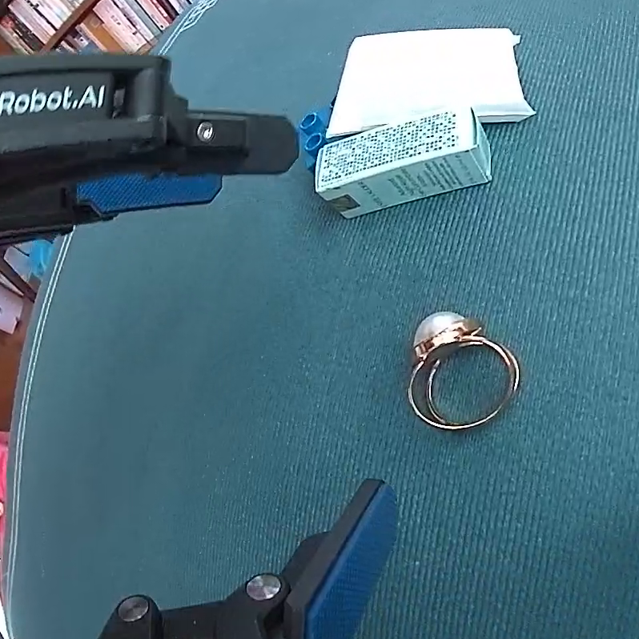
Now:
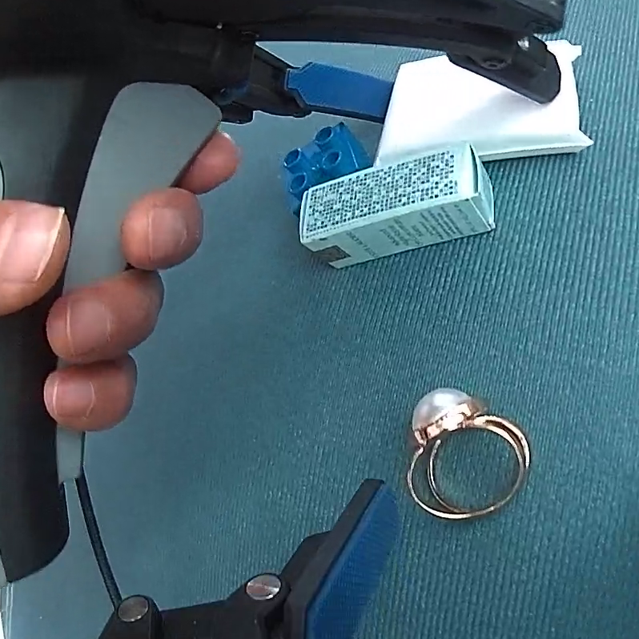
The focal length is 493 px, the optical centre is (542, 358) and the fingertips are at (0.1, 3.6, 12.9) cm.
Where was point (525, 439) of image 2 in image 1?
[515, 360]
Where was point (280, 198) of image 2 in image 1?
[296, 156]
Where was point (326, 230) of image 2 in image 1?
[340, 180]
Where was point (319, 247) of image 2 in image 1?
[332, 196]
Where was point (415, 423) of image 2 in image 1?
[416, 340]
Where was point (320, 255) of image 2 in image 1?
[333, 204]
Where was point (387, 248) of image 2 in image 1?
[394, 198]
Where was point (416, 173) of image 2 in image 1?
[422, 129]
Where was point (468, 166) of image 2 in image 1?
[468, 122]
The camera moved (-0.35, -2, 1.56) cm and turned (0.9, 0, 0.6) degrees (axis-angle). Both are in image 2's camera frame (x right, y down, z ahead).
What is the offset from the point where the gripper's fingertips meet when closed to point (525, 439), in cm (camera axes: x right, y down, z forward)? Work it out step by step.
Same point in image 1: (515, 360)
Lens distortion: small
Corrected for the turn = (515, 360) rotated by (-0.9, 0, -0.6) degrees = (515, 368)
Disparity in y = 368 − 439 = -71 px
Pixels from centre = 368 − 358 = 10 px
Depth = (focal length × move down − pixels from centre × move ahead) / disparity = (493 × (-2) − 10 × 1.56) / (-71) = (-986 − 15.6) / (-71) = -1001.6 / (-71) = 14.1 cm
Right of the camera = (x − centre x) × depth / focal length = (525 − 542) × 14.1 / 493 = -0.5 cm
Down from the camera = (y − centre y) × depth / focal length = (439 − 358) × 14.1 / 493 = 2.3 cm
From the fingertips = (right, down, depth) − fingertips = (-0.5, 2.3, 14.1) − (0.1, 3.6, 12.9) = (-0.6, -1.3, 1.2) cm
Between the fingers? maybe
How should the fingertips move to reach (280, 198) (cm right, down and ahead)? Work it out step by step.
Same point in image 1: (296, 156)
Lens distortion: too large to triangulate
Estimated depth ≈ 19.0 cm
Right of the camera ≈ -11.7 cm
Down from the camera ≈ -7.2 cm
From the fingertips = (right, down, depth) − fingertips = (-11.7, -7.2, 19.0) − (0.1, 3.6, 12.9) = (-11.8, -10.8, 6.1) cm
Between the fingers? no
